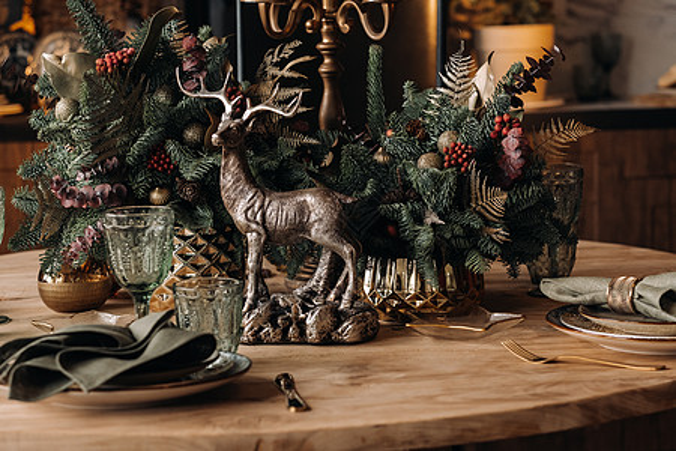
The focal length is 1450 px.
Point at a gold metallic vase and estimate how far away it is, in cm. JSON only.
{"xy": [419, 292], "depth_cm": 184.6}
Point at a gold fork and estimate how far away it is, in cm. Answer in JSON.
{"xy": [564, 358], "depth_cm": 165.9}
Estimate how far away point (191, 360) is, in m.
1.536
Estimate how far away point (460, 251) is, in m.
1.853
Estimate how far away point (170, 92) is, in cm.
189.6
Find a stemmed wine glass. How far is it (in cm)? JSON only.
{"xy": [140, 250], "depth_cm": 172.5}
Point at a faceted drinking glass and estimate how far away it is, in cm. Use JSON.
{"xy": [567, 220], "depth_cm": 202.0}
